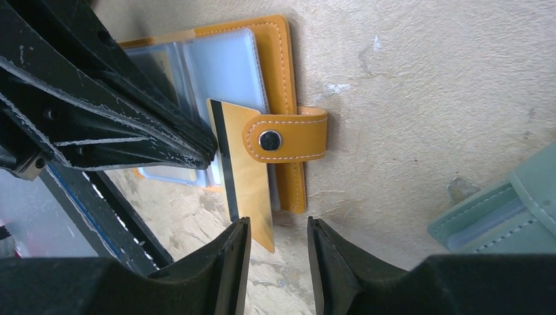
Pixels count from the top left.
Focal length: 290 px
Input: Should the end effector go left or right so it's aligned with the orange credit card at (x=252, y=189)?
Output: left
Input: Measure how far the mustard-orange card holder at (x=283, y=59) is from the gripper's fingertips.
Output: about 8.4 cm
Input: Quick one: lateral offset from the jaws to the grey-green wallet at (x=505, y=210)?
Output: 8.1 cm to the right
Input: Distance the end effector must still advance to come level with the orange credit card at (x=252, y=189)?
Output: about 2.1 cm
